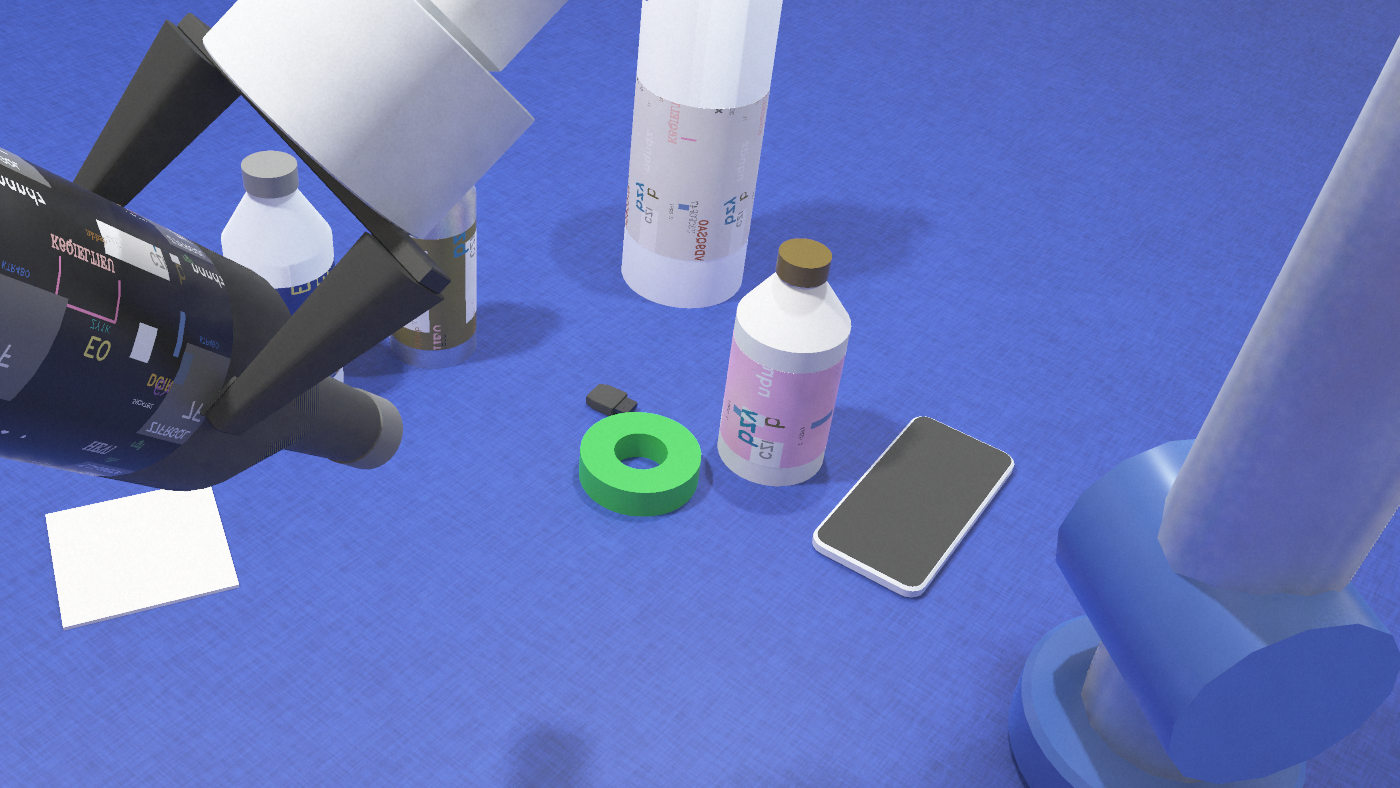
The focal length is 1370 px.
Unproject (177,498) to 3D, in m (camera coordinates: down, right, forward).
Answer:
(0.058, -0.292, 0.768)

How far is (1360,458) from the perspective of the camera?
1.708ft

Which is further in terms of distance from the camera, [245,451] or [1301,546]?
[1301,546]

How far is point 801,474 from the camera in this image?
829 millimetres

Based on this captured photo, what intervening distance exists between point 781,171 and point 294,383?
781mm

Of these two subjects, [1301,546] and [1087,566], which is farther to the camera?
[1087,566]

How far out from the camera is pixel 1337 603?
1.851 feet

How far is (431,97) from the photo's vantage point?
36.9cm

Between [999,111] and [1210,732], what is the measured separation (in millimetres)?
779

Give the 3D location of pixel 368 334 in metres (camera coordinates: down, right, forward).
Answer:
(-0.017, -0.093, 0.386)

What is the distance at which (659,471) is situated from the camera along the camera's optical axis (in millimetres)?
800

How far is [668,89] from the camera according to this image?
864mm

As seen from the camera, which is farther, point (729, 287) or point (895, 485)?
point (729, 287)

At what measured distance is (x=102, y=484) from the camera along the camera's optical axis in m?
0.773

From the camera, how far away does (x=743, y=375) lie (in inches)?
31.15

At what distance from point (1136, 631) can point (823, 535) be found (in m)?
0.224

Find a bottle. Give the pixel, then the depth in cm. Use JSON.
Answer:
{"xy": [145, 348], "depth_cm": 36.1}

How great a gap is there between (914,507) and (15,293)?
0.581 metres
